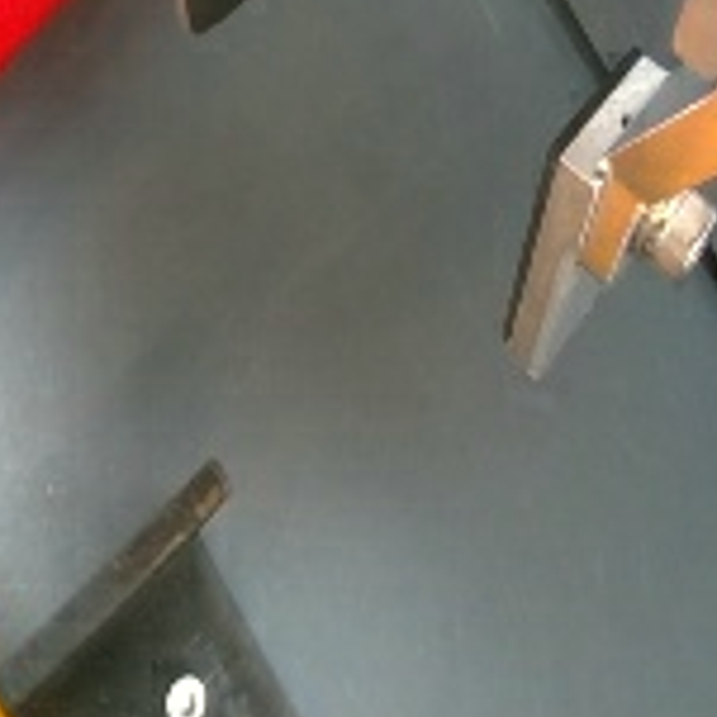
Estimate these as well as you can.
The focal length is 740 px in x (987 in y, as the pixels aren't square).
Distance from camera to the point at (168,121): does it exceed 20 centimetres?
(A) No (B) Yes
(B)
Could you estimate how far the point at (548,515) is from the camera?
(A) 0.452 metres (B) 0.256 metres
(B)
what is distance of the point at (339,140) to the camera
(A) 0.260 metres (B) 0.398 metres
(A)
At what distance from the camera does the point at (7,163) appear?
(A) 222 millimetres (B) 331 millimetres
(A)
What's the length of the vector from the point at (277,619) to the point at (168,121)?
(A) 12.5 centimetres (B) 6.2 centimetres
(A)
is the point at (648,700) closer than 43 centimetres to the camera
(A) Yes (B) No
(A)
